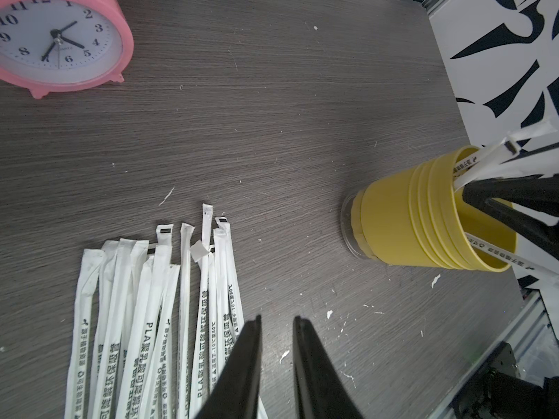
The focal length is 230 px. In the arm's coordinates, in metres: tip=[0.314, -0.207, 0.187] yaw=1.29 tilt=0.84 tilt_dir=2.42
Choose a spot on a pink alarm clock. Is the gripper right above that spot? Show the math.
Pink alarm clock: pixel (51, 45)
Where the gripper would land: (204, 295)
Gap right in the image ≈ -0.139 m
Gap up in the image ≈ 0.182 m
Image right, in the arm's axes = (cos(yaw), sin(yaw)) = (cos(1.29), sin(1.29)) = (0.277, 0.961)
Image up, in the arm's axes = (-sin(yaw), cos(yaw)) = (-0.961, 0.277)
Move = gap right × image right + gap up × image up = -0.139 × (0.277, 0.961) + 0.182 × (-0.961, 0.277) = (-0.213, -0.083) m
New position = tip + move = (0.314, -0.207) + (-0.213, -0.083) = (0.101, -0.290) m
Distance to move = √((-0.213)² + (-0.083)²) = 0.229 m
Lined up (within 0.02 m)? 0.229 ≥ 0.02, so no
